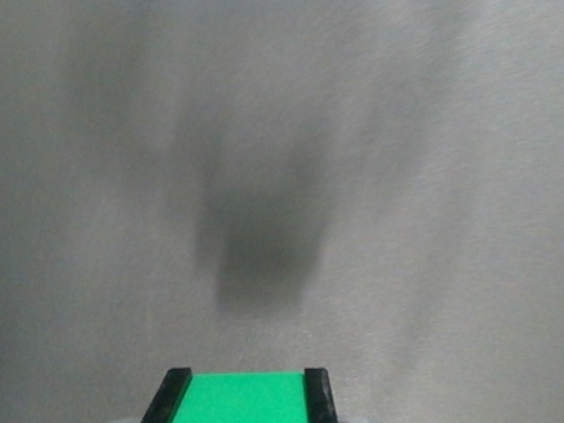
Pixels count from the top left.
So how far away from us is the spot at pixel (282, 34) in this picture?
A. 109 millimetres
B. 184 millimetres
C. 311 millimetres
B. 184 millimetres

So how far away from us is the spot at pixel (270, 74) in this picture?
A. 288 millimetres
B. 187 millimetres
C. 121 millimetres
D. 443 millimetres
B. 187 millimetres

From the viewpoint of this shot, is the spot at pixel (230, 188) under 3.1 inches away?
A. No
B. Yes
A. No

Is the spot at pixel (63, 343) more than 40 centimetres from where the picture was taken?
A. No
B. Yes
A. No

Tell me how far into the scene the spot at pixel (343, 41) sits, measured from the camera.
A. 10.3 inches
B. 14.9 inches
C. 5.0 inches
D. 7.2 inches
D. 7.2 inches

